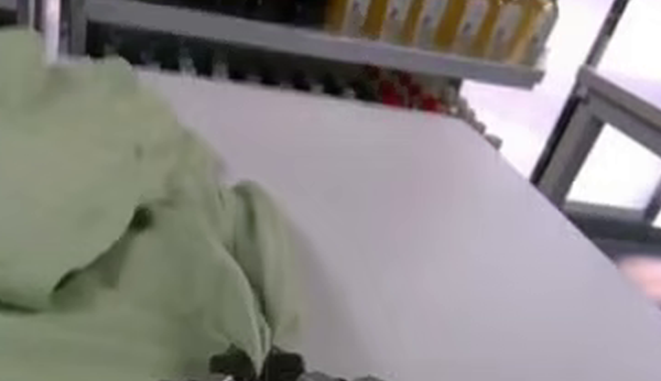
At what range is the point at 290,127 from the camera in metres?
0.53

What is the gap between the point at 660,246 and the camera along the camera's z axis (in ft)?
8.13

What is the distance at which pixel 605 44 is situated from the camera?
3.930 ft

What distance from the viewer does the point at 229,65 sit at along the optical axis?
1.31 meters

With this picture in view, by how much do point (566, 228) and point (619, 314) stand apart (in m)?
0.10

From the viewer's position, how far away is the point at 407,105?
1370 millimetres

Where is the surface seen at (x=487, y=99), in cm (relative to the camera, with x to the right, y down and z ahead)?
(45.0, -26.1, 187.8)

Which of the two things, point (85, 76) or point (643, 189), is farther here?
point (643, 189)

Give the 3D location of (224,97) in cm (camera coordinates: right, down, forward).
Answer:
(-9.7, -8.3, 54.8)

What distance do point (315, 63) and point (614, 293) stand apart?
1.08m

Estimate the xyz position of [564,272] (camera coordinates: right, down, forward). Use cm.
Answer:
(15.6, 5.6, 43.0)

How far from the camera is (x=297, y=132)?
0.52 m

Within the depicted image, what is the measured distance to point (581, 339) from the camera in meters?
0.36

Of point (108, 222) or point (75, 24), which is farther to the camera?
point (75, 24)

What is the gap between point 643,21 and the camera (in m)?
2.03

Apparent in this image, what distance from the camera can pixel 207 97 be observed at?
53.7 cm

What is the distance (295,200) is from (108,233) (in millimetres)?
168

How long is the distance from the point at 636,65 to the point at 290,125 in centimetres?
189.2

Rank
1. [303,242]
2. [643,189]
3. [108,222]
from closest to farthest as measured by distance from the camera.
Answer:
[108,222] < [303,242] < [643,189]

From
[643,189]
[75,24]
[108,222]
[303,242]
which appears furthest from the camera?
[643,189]

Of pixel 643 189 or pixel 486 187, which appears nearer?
pixel 486 187

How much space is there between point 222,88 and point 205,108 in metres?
0.06

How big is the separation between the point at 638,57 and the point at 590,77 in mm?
1128
